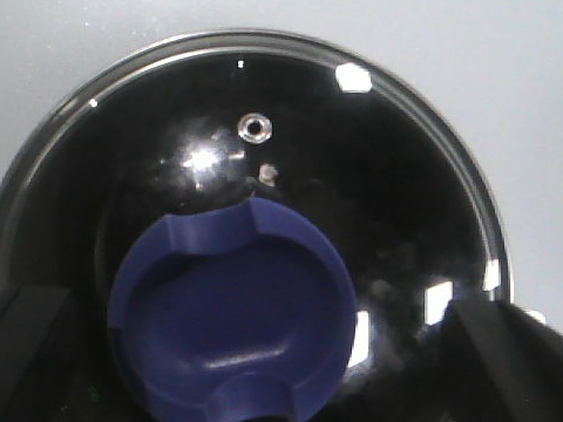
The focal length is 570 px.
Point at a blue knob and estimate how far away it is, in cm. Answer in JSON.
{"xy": [231, 311], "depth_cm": 14.1}
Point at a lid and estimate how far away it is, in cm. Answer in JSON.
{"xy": [211, 121], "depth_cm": 18.5}
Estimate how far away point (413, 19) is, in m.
0.28
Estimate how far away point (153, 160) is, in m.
0.18
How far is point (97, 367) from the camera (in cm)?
18.2
